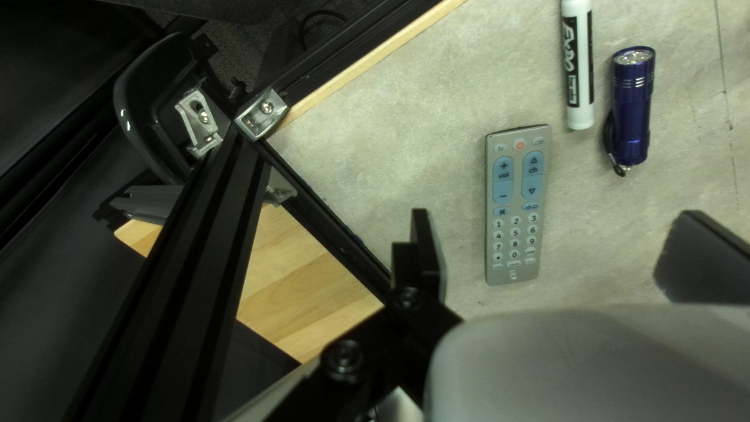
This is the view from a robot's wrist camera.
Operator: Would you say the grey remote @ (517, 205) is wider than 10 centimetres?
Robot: no
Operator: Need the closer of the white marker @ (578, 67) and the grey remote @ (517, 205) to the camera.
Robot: the white marker
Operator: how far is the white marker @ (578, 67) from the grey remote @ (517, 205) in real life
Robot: 11.0 centimetres
